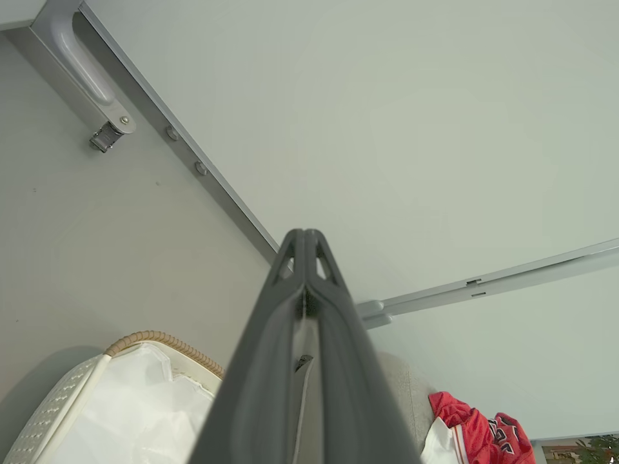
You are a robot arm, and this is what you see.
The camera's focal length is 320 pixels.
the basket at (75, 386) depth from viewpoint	28 cm
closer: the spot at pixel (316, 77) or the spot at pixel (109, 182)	the spot at pixel (109, 182)
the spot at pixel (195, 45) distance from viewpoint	55 cm
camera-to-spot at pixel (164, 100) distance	62 cm
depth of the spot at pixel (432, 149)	62 cm
